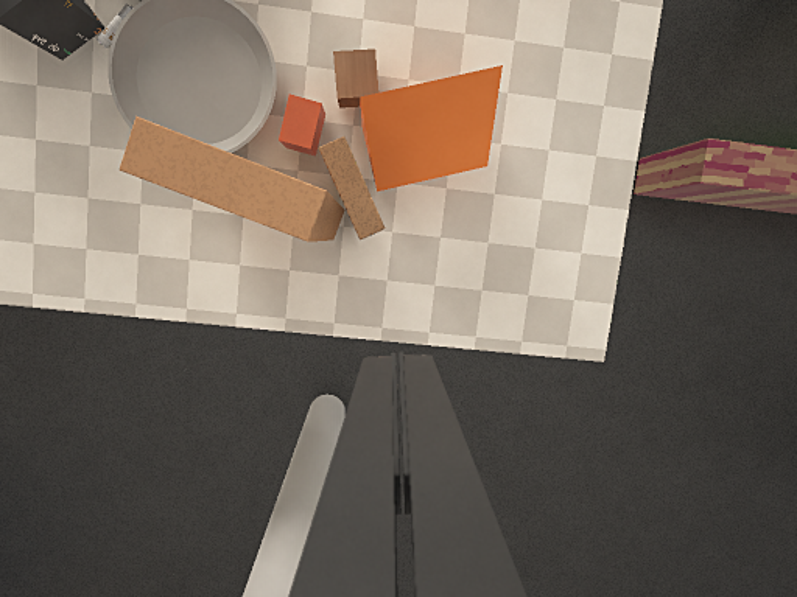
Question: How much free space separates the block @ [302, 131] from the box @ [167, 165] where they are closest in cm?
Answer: 3.6

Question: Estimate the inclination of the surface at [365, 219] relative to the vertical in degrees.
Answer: 90

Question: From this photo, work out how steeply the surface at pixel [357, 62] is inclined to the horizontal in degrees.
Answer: 0

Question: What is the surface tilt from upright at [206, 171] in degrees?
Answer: 90

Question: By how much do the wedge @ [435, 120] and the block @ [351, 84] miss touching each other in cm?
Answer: 1.7

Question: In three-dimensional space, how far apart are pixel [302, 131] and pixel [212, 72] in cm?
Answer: 11.4

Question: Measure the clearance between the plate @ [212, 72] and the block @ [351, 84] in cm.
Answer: 5.5

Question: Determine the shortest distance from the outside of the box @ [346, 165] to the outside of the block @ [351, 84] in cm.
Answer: 5.5

